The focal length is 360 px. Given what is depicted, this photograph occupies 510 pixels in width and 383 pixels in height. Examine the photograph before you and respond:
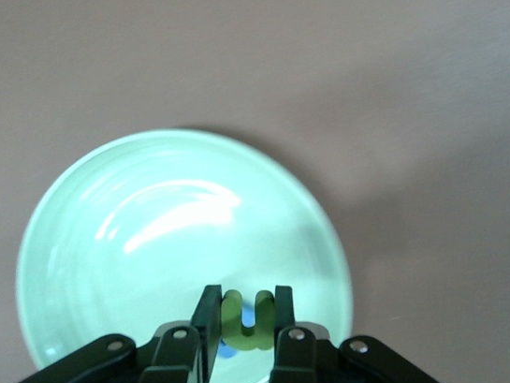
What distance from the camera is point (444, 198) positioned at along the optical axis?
209 millimetres

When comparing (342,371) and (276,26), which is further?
(276,26)

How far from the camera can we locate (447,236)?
21.1 cm

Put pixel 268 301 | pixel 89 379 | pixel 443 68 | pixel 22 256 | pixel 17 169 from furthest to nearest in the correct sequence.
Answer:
pixel 17 169 > pixel 22 256 > pixel 443 68 > pixel 268 301 > pixel 89 379

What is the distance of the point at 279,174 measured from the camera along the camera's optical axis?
19.9 centimetres

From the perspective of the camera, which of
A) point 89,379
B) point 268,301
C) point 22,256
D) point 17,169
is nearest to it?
point 89,379

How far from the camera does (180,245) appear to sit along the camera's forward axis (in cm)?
23.3

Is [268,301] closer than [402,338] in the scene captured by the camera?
Yes

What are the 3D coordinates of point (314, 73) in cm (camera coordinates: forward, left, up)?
(21.2, -3.5, 7.0)

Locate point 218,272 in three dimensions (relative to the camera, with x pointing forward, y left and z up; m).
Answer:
(0.232, 0.023, -0.051)

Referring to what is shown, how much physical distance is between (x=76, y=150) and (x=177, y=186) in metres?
0.07

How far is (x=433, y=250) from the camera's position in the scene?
21.3cm

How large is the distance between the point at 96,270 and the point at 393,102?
214 millimetres

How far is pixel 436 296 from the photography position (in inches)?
8.51

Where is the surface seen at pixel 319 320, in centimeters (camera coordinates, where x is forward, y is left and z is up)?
(21.8, -3.9, -7.7)

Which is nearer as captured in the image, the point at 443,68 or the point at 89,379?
the point at 89,379

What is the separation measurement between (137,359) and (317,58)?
17.8 cm

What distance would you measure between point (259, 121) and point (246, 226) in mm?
65

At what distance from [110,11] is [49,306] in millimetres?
190

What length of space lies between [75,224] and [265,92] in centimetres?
14.5

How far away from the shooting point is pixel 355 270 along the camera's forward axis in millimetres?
222

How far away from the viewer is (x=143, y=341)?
245 millimetres

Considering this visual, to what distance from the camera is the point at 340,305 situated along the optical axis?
20.4 centimetres
